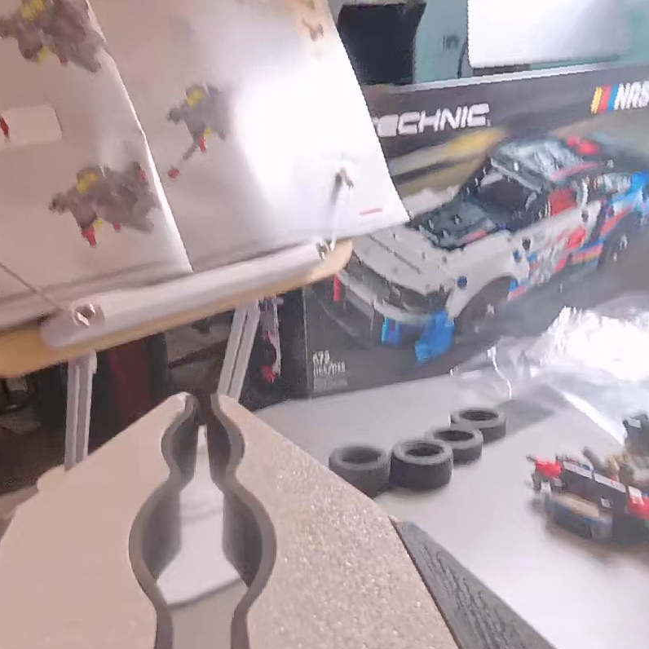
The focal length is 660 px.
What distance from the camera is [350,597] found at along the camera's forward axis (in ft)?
0.260

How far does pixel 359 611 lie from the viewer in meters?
0.078

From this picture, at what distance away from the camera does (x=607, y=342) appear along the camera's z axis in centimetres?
62.7

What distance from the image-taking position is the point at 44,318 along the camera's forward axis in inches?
12.45

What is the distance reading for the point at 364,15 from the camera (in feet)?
6.468
